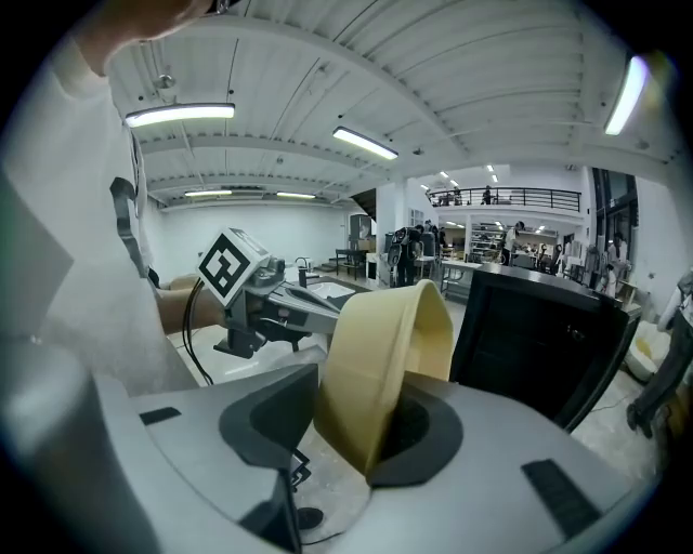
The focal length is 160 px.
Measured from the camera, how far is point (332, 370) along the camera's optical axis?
95mm

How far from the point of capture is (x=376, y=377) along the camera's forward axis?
0.261 ft

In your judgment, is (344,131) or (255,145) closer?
(344,131)

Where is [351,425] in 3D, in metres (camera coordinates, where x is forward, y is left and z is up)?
(0.079, -0.004, -0.088)

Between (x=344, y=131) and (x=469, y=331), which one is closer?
(x=469, y=331)

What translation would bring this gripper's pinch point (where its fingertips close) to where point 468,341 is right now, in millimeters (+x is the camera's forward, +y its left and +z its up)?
(271, -353, -118)

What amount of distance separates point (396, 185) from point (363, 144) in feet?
5.83

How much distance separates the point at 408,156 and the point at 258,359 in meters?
4.08

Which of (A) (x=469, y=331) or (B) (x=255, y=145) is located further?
(B) (x=255, y=145)

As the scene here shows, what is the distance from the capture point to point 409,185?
352.6 centimetres

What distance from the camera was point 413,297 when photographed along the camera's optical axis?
0.09 metres

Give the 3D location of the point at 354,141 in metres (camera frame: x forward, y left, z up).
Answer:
(1.849, -0.141, 1.911)

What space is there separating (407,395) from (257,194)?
525.7cm

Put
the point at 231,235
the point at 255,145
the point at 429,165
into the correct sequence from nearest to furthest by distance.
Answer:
the point at 231,235 < the point at 255,145 < the point at 429,165

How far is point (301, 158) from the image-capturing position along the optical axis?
273.8 centimetres

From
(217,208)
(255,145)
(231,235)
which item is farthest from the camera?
(217,208)

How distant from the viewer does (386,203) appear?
3884mm

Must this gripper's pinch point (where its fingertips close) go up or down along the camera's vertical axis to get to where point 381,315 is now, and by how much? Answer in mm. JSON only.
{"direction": "up", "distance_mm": 32}

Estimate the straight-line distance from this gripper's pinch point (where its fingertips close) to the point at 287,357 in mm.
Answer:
1665

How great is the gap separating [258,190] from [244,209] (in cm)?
70.3

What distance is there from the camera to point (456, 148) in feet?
6.32

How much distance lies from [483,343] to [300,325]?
1.868 feet

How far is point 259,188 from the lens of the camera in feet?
12.27

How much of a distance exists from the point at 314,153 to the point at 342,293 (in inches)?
108.16

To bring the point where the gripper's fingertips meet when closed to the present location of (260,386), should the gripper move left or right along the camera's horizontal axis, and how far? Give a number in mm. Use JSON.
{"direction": "left", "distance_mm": 33}

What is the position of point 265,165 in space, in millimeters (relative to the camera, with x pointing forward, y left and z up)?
(2782, 1620, 2382)

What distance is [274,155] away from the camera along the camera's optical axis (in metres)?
2.49
